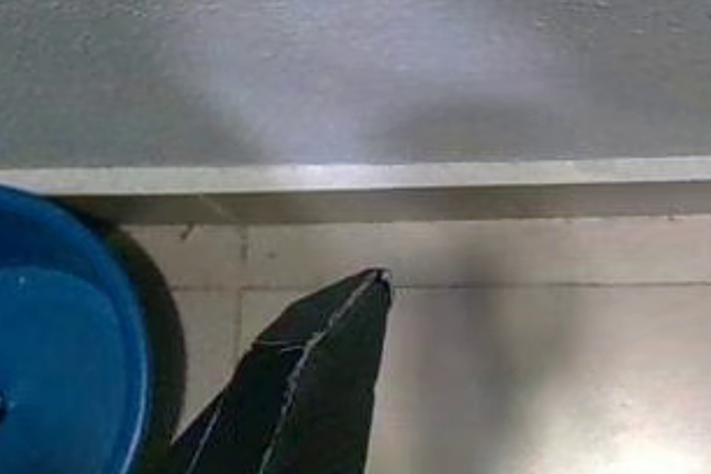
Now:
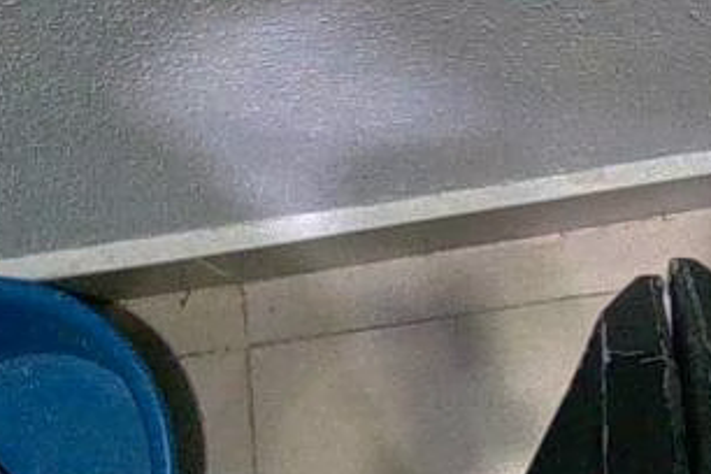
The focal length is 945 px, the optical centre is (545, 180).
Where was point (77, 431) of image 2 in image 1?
[64, 347]
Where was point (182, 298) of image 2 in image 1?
[182, 231]
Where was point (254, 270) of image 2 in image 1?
[256, 214]
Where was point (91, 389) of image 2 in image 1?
[83, 308]
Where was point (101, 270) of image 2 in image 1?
[103, 193]
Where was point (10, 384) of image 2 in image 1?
[5, 292]
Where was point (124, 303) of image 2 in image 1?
[123, 228]
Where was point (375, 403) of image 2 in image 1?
hidden
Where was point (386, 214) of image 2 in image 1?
[392, 176]
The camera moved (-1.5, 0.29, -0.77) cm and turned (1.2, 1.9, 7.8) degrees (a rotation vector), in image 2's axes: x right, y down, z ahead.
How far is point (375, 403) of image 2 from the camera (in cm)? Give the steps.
Match in image 1: hidden, so can't triangulate
Depth ≈ 73.4 cm
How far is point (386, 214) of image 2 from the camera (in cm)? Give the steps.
Match in image 1: (392, 176)
Lens distortion: small
Without the rotation = (392, 176) rotated by (-1.2, -1.9, -7.8) degrees = (362, 219)
Shift in x = 362 − 386 = -24 px
Pixels from centre = 362 − 545 = -183 px
Depth = (focal length × move right − pixels from centre × move ahead) ÷ shift = (945 × (-1.5) − (-183) × (-0.77)) ÷ (-24) = (-1417.5 − 140.91) ÷ (-24) = -1558.41 ÷ (-24) = 64.9 cm
